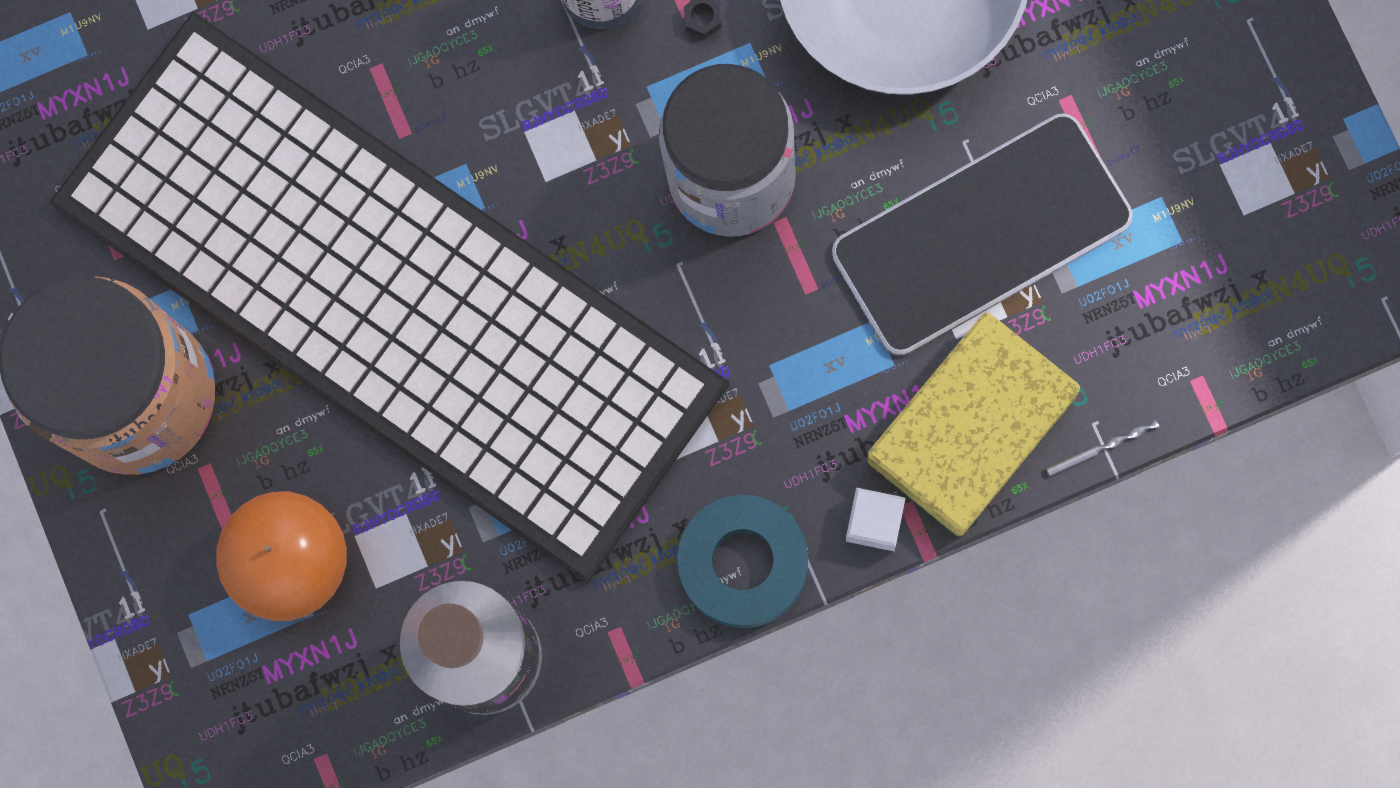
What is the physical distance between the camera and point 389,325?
4.948ft

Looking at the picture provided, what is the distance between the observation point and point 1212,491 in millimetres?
2192

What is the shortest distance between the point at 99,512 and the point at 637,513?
11.34 inches

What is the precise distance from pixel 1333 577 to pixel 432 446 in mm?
932

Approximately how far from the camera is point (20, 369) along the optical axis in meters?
1.406

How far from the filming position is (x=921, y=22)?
60.50 inches

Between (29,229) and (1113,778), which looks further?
(1113,778)

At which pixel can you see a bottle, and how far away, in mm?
[470,648], 1350 mm

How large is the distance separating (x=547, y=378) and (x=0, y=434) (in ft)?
2.881

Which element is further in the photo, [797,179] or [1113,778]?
[1113,778]

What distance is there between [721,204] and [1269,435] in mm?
874

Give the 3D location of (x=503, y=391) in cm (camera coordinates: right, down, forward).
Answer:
(-10.4, -0.1, 150.0)

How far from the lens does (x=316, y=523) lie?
1.457 metres

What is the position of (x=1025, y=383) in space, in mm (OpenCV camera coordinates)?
(169, -5, 1472)

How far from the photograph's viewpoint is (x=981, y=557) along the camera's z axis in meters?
2.191

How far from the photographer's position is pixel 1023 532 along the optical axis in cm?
219.3

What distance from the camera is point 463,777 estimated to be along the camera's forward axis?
85.82 inches

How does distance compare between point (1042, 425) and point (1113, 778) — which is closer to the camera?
point (1042, 425)
